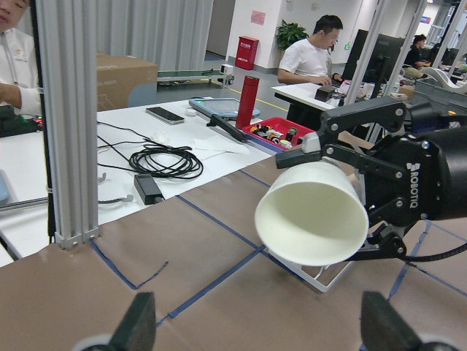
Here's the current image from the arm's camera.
Getting the TCP in line with the white cup seen at (309, 197) takes 2.2 in to the right and 0.8 in up.
The forward distance from the fingertips along the tool axis to the white cup seen at (309, 197) is 6.3 in.
